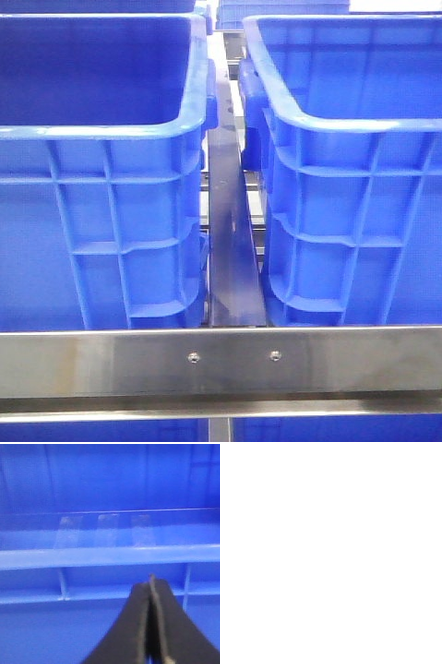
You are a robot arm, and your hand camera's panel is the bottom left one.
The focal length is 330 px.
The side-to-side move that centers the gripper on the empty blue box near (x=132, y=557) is 0.8 centimetres to the left.
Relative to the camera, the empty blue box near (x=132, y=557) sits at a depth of 17.2 centimetres.
